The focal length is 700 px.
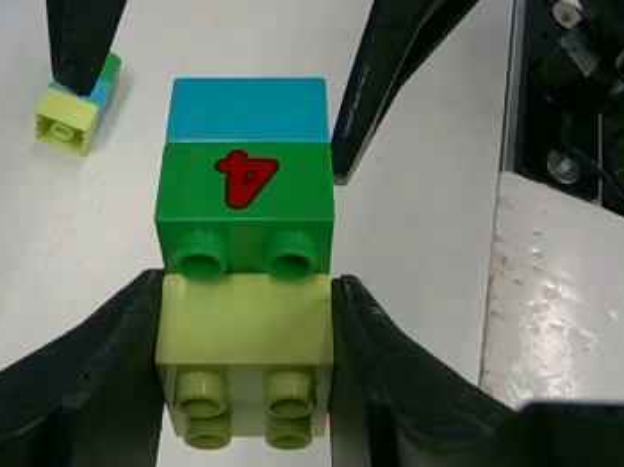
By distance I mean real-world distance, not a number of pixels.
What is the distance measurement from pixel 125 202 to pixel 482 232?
249 mm

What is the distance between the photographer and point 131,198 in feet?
1.372

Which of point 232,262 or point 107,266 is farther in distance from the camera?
point 107,266

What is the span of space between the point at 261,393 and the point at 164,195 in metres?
0.040

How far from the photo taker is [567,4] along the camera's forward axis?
0.632 metres

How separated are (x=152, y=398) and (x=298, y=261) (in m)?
0.037

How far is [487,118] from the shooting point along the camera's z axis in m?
0.549

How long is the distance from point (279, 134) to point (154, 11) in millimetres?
391

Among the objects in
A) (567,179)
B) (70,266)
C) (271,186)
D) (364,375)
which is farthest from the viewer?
(567,179)

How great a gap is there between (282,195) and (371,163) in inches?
14.82

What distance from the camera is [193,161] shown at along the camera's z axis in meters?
0.125

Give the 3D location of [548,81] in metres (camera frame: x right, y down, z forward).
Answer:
(0.187, -0.122, 0.561)

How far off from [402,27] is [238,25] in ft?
1.281

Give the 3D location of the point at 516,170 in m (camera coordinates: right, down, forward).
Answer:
(0.153, -0.048, 0.534)

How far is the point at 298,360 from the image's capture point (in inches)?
4.71

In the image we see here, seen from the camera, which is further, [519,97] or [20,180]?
[519,97]

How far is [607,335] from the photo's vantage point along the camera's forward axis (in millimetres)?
501

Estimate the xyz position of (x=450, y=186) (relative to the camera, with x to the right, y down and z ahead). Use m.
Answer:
(0.099, -0.034, 0.508)

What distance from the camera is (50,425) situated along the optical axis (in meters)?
0.072

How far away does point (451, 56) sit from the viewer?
563 mm

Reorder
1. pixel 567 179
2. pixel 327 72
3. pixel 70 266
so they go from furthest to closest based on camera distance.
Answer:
pixel 567 179 → pixel 327 72 → pixel 70 266

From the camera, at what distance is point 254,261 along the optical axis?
4.97 inches
